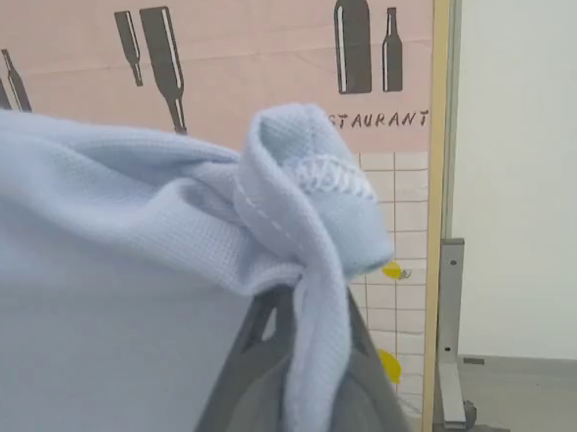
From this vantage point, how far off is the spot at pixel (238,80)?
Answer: It's about 70.3 centimeters away.
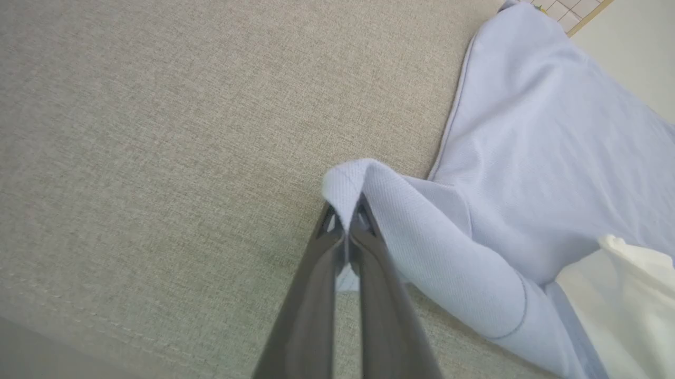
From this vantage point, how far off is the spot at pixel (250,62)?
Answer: It's about 17.1 centimeters away.
